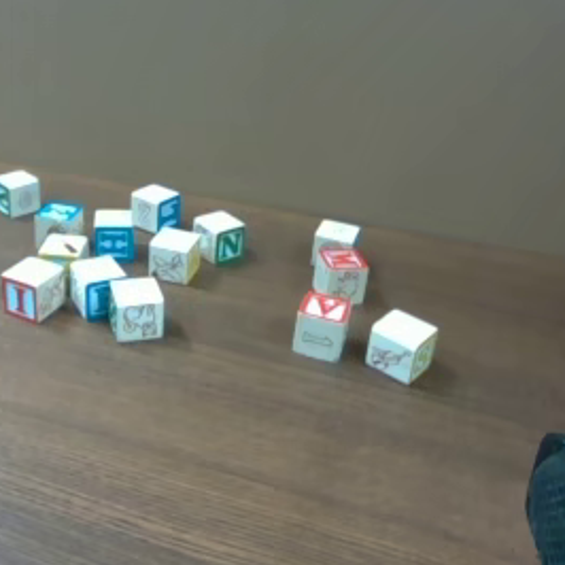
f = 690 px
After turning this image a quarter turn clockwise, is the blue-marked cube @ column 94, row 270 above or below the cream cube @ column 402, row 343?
Above.

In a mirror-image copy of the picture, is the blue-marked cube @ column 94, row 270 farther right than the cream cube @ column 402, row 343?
Yes.

